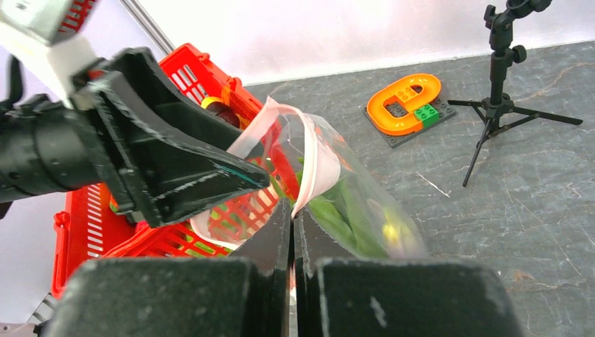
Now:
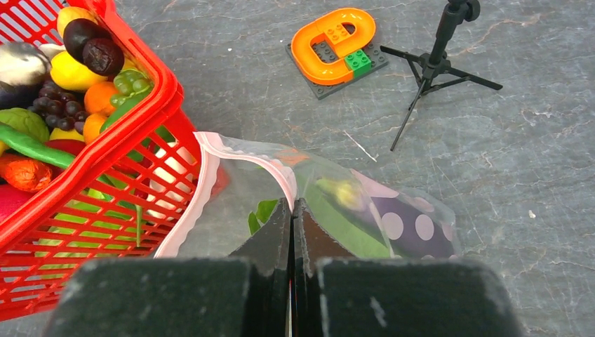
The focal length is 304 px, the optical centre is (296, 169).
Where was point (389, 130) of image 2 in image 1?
[461, 168]
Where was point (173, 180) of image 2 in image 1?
[270, 203]
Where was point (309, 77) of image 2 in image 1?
[383, 130]
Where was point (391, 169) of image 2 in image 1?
[465, 203]
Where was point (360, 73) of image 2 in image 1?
[429, 123]
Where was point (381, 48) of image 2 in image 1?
[448, 101]
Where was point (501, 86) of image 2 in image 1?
[581, 121]
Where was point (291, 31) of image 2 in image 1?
[367, 98]
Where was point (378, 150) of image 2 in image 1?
[451, 187]
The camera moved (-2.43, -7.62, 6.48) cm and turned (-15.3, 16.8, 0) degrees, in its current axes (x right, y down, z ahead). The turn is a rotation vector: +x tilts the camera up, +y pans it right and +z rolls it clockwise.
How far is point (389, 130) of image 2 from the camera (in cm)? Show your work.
Match in image 1: (461, 168)
Lens distortion: small
With the camera's turn undone = (461, 168) rotated by (15.3, -16.8, 0) degrees = (362, 89)
Shift in y = 89 - 130 = -41 px
Pixels from centre = 89 - 169 = -80 px
Depth = (focal length * move down - pixels from centre * move ahead) / shift = (304 * (-7.62) - (-80) * 6.48) / (-41) = (-2316.48 - (-518.4)) / (-41) = -1798.08 / (-41) = 43.9 cm
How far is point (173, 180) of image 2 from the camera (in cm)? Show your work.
Match in image 1: (270, 203)
Lens distortion: small
With the camera's turn undone = (270, 203) rotated by (15.3, -16.8, 0) degrees = (174, 120)
Shift in y = 120 - 180 = -60 px
Pixels from centre = 120 - 169 = -49 px
Depth = (focal length * move down - pixels from centre * move ahead) / shift = (304 * (-7.62) - (-49) * 6.48) / (-60) = (-2316.48 - (-317.52)) / (-60) = -1998.96 / (-60) = 33.3 cm
